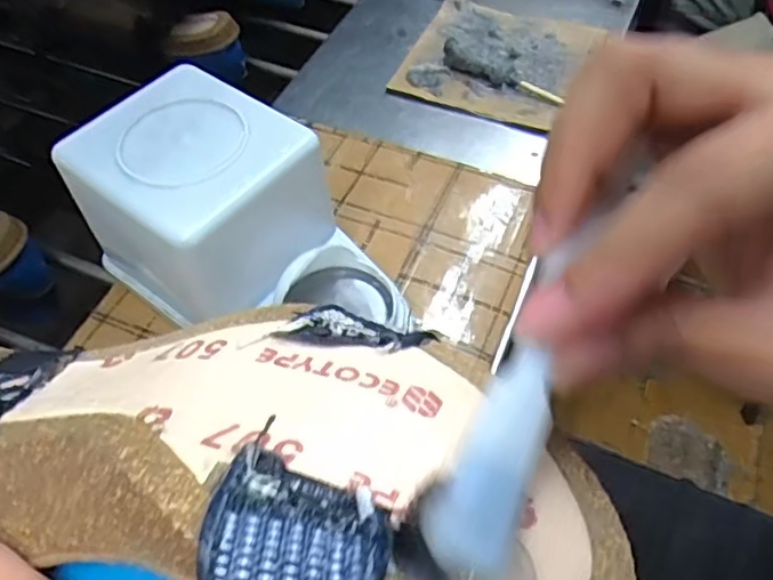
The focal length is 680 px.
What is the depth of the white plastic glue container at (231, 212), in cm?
37.1
